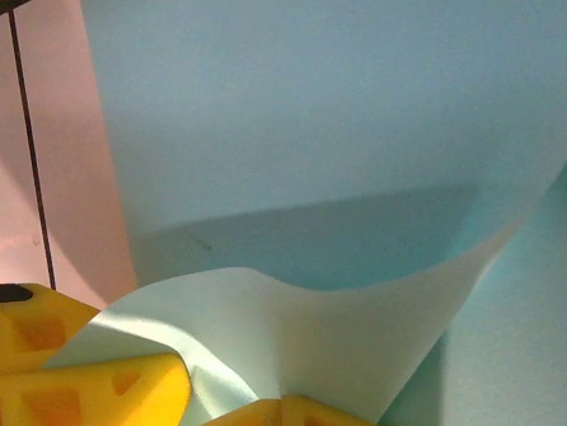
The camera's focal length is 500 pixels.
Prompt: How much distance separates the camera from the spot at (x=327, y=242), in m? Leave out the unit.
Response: 0.080

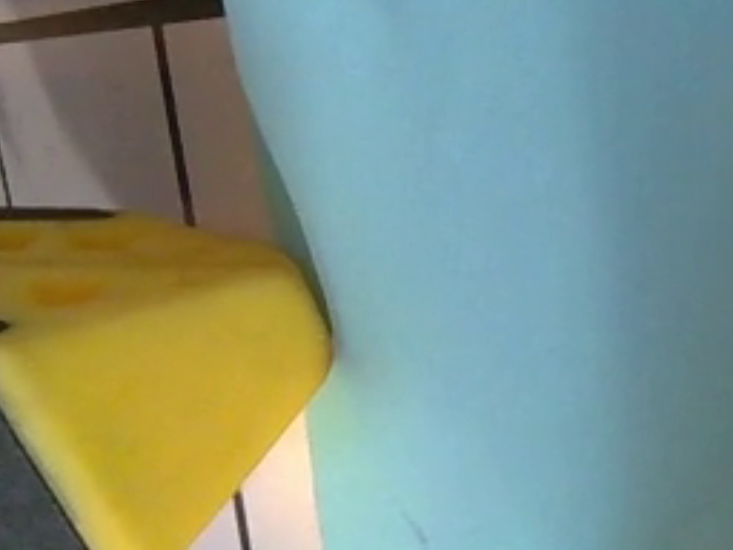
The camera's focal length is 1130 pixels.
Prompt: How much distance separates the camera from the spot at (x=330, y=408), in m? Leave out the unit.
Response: 0.152

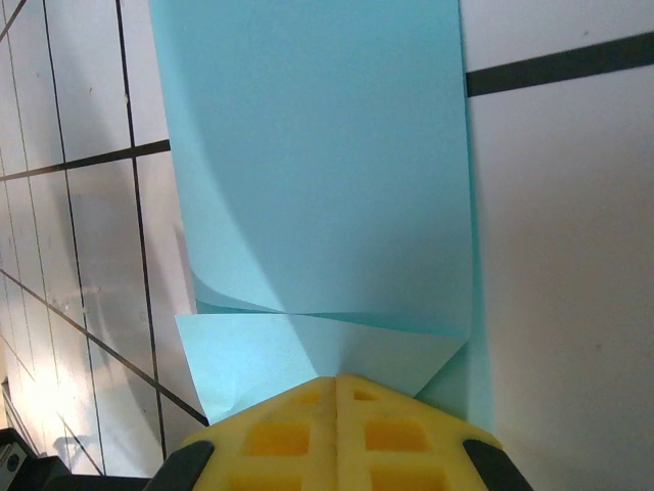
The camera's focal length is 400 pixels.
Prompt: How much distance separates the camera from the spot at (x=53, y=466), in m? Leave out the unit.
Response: 0.168

